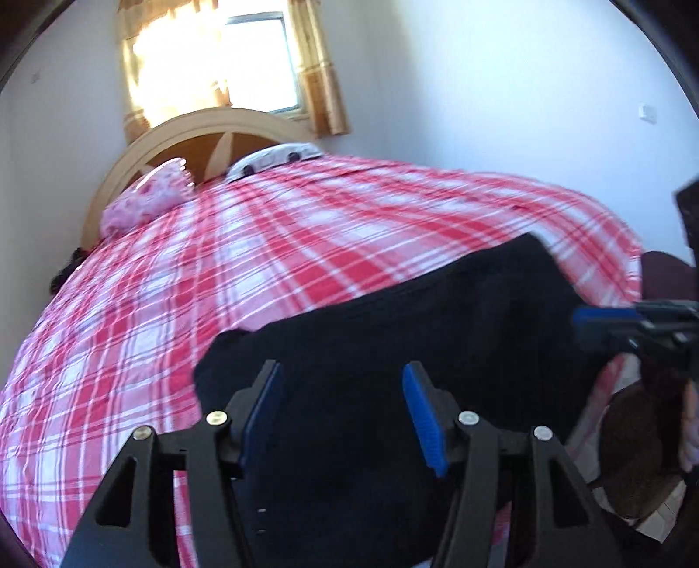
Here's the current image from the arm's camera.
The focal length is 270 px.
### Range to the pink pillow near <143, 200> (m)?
0.990 m

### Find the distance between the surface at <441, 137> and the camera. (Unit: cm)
161.9 cm

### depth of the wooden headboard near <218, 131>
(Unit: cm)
139.1 cm

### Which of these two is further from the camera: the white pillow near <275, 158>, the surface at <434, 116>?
The surface at <434, 116>

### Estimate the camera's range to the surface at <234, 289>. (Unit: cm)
33.2 cm

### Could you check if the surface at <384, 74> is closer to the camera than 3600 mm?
Yes

